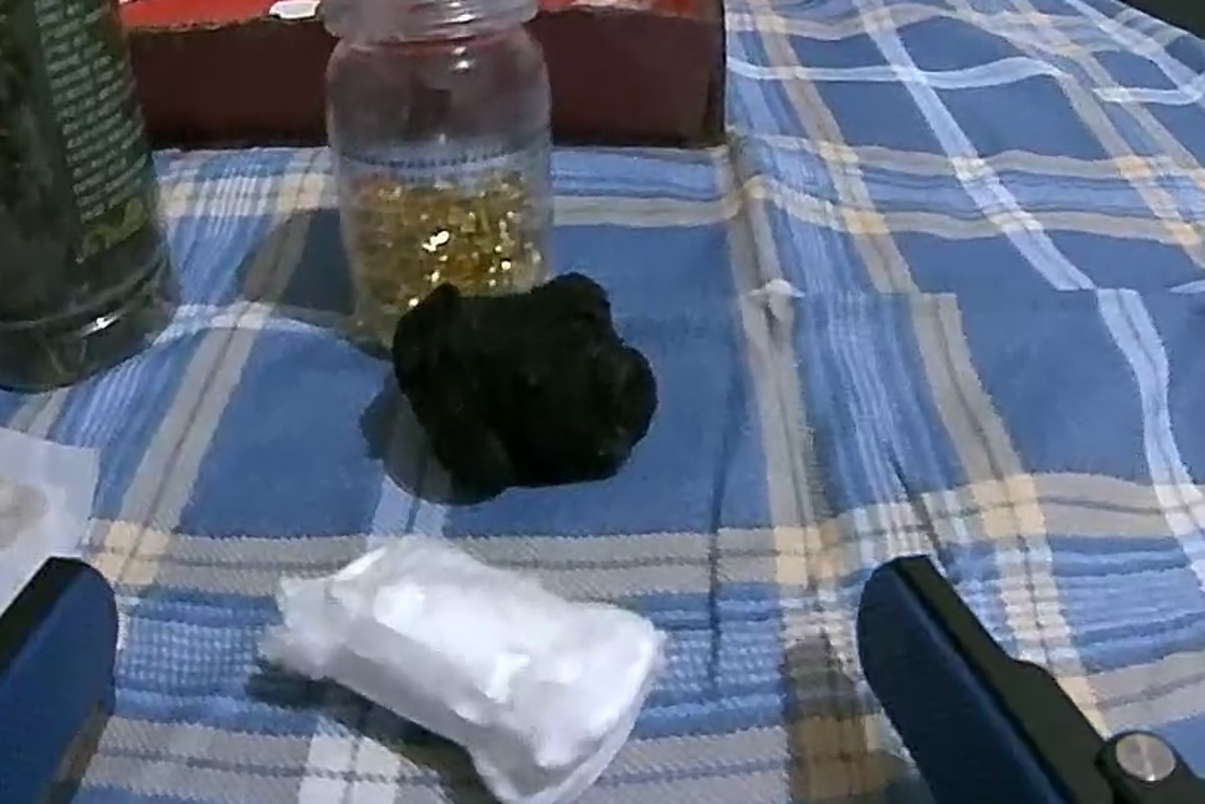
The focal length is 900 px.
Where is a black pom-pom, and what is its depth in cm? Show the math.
Pixel: (525, 390)
Endpoints: (406, 397), (650, 366)
Apparent size = √((650 - 406)² + (397 - 366)²) = 246 px
Physical size ≈ 4.1 cm
Distance from the camera = focal length × physical size / apparent size = 900 × 4.1 / 246 = 15.0 cm
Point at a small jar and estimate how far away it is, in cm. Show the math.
Pixel: (436, 78)
Endpoints: (331, 147), (549, 119)
Apparent size = √((549 - 331)² + (147 - 119)²) = 220 px
Physical size ≈ 4.1 cm
Distance from the camera = focal length × physical size / apparent size = 900 × 4.1 / 220 = 16.8 cm
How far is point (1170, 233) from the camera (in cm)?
21.3
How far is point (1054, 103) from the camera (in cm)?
27.8
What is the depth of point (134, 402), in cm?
17.3
